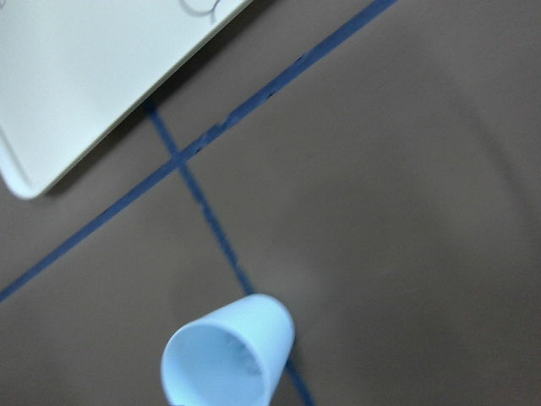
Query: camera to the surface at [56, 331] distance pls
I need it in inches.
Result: 16.0 in
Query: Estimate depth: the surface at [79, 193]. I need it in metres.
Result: 0.377 m
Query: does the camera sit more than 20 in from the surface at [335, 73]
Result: No
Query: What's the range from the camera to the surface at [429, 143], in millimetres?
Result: 267 mm
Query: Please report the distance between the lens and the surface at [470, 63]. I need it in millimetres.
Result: 254 mm
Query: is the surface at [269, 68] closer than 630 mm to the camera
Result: Yes
